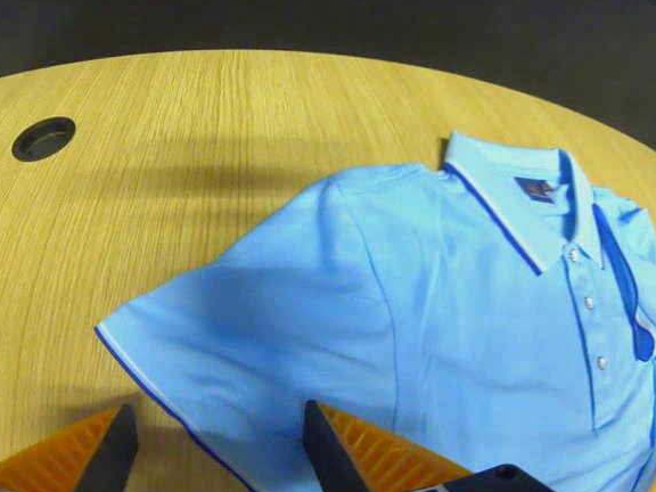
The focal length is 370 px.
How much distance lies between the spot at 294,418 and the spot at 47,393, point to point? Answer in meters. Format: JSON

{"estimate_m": 0.112}

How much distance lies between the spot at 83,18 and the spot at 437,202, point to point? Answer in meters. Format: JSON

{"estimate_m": 0.330}

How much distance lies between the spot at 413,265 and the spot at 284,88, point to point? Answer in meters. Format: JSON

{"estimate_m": 0.177}

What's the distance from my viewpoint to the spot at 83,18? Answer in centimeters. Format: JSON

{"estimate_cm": 20.6}

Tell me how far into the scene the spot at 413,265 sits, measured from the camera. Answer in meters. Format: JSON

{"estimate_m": 0.191}

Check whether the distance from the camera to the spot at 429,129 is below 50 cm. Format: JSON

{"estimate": true}

